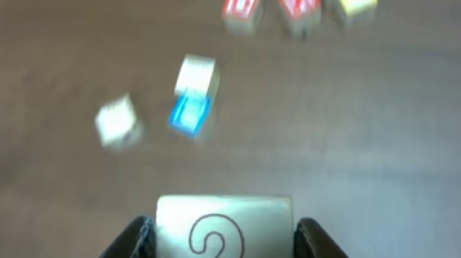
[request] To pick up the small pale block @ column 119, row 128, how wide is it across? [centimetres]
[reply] 3.8
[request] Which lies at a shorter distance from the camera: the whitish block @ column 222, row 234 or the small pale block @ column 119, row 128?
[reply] whitish block
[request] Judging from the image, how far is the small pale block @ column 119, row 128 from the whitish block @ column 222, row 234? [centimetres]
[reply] 30.0
